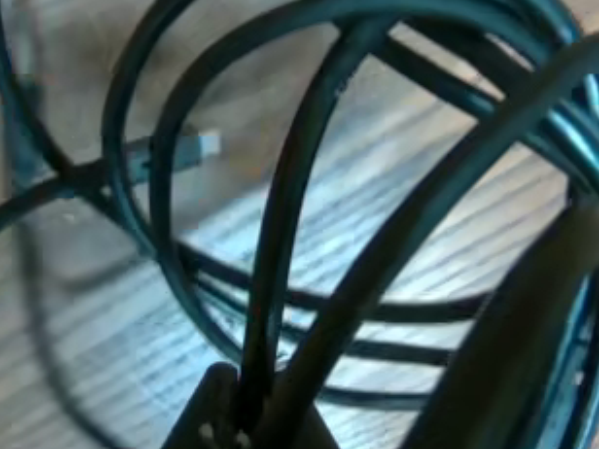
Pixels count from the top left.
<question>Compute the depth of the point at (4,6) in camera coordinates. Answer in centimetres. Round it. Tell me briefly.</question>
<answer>Close to 16 cm.</answer>
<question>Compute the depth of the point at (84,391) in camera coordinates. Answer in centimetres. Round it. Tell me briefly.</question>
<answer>Close to 22 cm.</answer>
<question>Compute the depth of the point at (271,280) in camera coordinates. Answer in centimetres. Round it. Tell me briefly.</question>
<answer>Close to 9 cm.</answer>
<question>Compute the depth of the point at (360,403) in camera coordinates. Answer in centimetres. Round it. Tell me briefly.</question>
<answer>Close to 24 cm.</answer>
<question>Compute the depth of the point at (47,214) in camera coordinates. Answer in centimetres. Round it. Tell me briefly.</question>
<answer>Close to 19 cm.</answer>
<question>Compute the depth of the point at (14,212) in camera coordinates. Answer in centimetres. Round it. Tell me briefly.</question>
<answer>Close to 18 cm.</answer>
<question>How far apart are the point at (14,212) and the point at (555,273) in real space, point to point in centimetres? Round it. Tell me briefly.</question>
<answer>roughly 16 cm</answer>
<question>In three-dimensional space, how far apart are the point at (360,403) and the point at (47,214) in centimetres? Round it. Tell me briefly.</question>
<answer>Roughly 13 cm in a straight line.</answer>
